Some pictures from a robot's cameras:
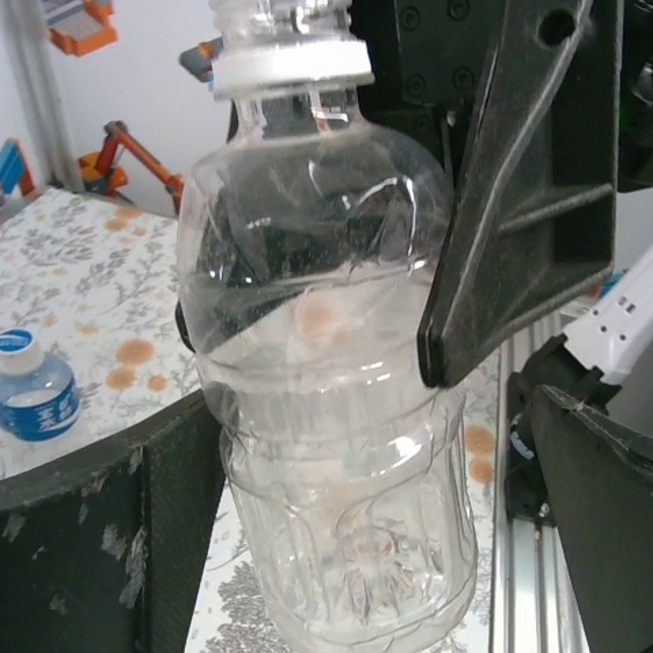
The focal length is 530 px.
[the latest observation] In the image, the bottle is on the left.
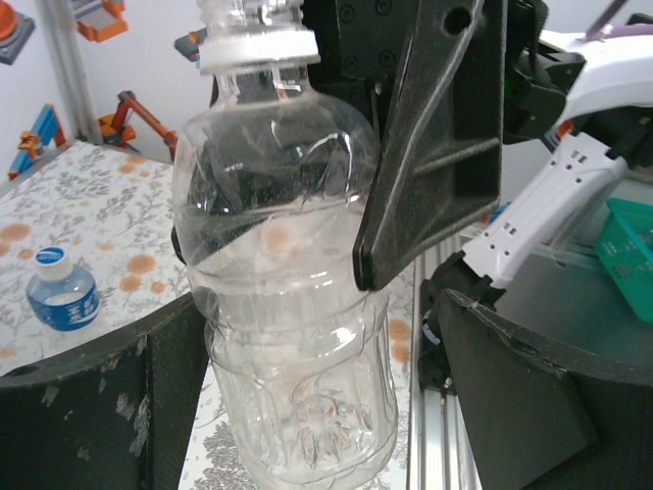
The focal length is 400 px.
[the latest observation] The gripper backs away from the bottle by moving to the right.
